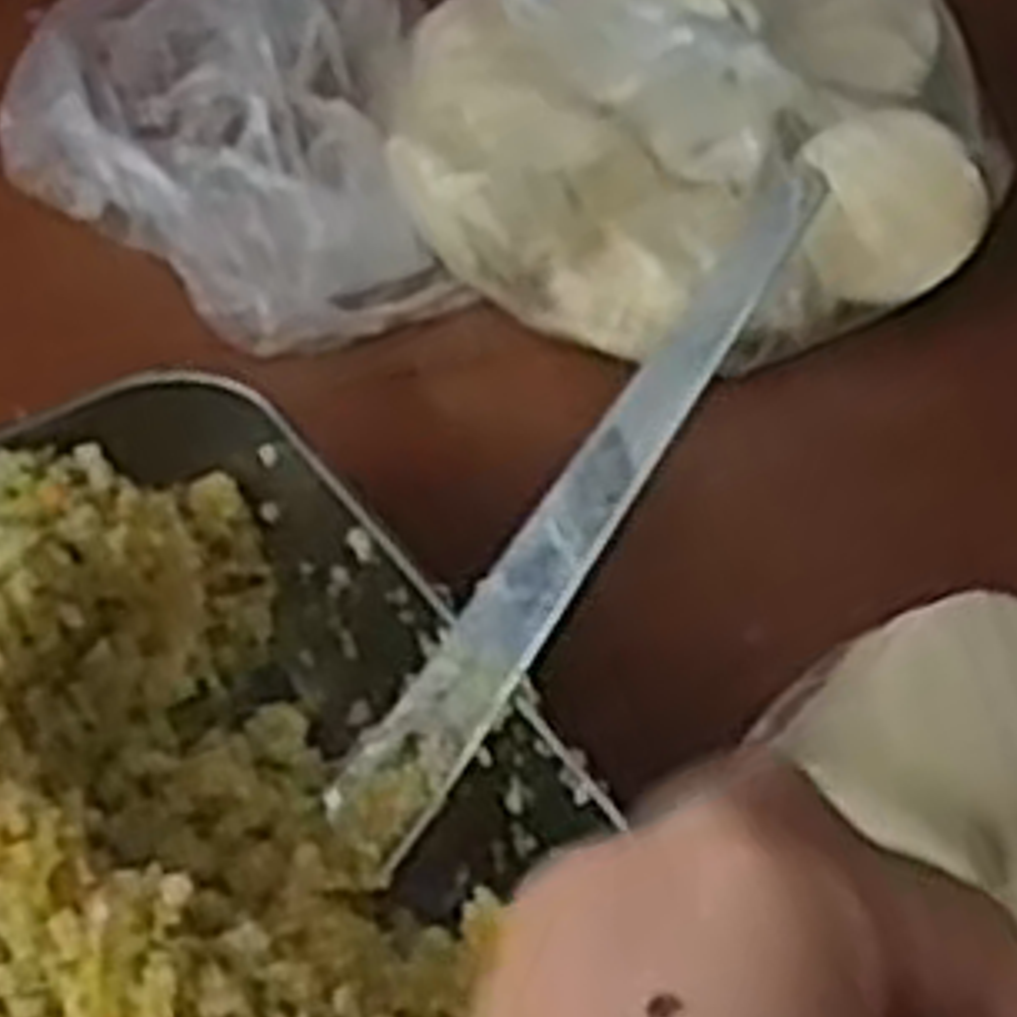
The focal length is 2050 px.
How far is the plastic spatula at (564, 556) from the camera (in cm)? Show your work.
Edge pixels: (815, 168), (349, 849)
Physical size ~ 16.1 cm
Size in pixels = sqrt((815 - 349)**2 + (849 - 168)**2) = 825 px
Depth = focal length * physical size / size in pixels = 2050 * 16.1 / 825 = 40.0 cm
